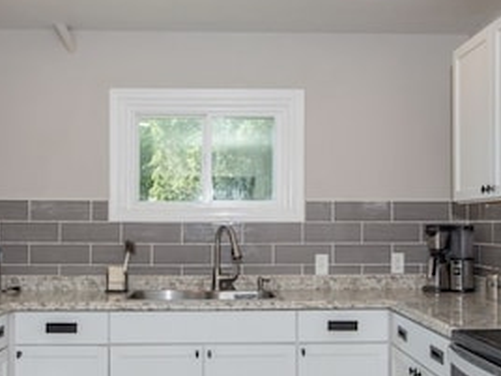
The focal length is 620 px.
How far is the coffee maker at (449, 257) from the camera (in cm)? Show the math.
Edges: (449, 222), (449, 292)
Physical size ~ 37.4 cm
Size in pixels = 292 - 222 = 70 px
Depth = focal length * physical size / size in pixels = 620 * 37.4 / 70 = 331.3 cm
